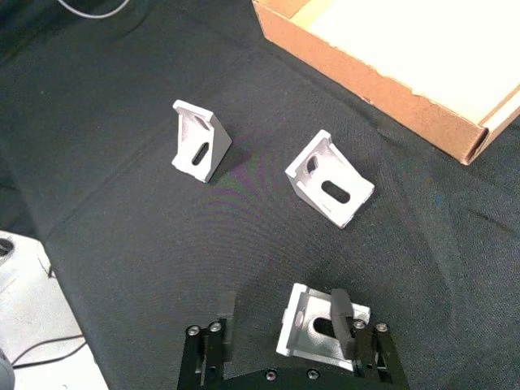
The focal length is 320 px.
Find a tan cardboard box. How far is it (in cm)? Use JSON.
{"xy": [435, 64], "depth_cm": 23.1}
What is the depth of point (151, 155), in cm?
27.5
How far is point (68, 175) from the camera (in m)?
0.29
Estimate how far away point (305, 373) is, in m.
0.10
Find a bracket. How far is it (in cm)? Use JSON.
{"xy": [323, 179], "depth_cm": 21.6}
